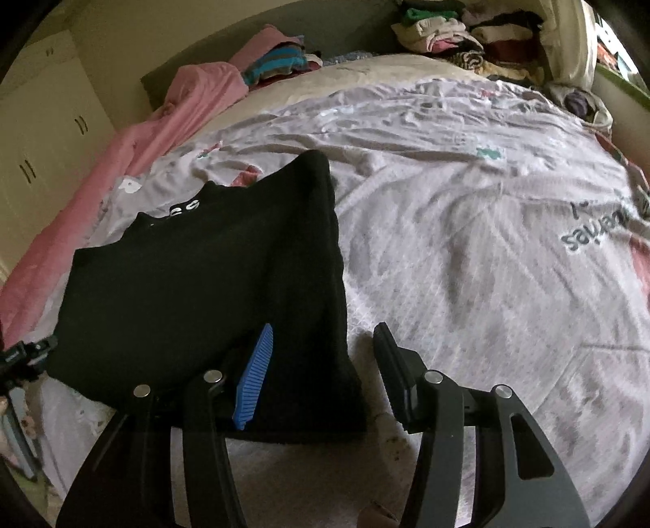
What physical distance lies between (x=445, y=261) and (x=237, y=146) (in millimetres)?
402

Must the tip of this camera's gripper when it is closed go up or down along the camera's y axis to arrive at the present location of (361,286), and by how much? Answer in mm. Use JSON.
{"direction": "up", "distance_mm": 25}

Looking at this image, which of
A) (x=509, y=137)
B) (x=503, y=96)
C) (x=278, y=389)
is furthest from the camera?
(x=503, y=96)

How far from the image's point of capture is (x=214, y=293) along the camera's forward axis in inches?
6.01

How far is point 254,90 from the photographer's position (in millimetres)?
1131

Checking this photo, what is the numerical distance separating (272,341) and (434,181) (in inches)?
7.03

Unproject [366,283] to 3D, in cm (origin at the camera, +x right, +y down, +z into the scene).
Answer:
(2.6, 1.0, 14.7)

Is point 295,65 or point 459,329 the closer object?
point 459,329

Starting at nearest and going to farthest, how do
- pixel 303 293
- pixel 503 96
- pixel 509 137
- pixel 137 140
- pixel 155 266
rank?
pixel 303 293 < pixel 155 266 < pixel 509 137 < pixel 503 96 < pixel 137 140

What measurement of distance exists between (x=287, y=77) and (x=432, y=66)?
0.86 m

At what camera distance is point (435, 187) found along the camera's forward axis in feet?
0.61

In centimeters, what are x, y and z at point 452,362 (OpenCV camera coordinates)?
(6.3, 4.6, 10.3)

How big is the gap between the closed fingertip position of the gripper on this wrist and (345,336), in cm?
1.5

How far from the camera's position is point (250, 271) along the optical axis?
0.16m

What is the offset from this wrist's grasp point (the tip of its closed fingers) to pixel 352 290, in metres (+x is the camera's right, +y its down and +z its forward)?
(0.016, -0.023, 0.016)

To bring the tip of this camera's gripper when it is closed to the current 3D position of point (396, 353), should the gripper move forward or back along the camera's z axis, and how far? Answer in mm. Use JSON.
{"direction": "back", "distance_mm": 40}

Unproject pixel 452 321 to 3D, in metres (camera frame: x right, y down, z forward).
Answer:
(0.069, 0.029, 0.118)

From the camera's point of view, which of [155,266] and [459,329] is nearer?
[459,329]

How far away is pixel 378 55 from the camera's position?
1.14 meters

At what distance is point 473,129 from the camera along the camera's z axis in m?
0.24

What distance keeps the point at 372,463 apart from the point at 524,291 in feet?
0.40

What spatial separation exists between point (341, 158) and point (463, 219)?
0.484 feet

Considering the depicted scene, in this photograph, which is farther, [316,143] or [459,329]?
[316,143]

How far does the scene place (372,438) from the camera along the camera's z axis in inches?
3.53

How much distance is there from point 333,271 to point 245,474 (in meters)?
0.12

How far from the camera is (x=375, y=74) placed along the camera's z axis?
0.66 meters

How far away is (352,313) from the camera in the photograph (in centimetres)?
13.4
